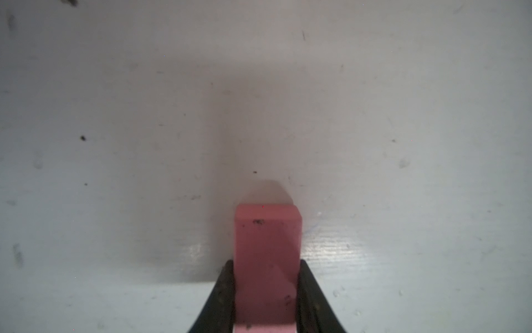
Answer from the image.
**Question:** How distant is the pink crossbar block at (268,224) from the gripper fingertips, in meters? Just the number.
**Answer:** 0.03

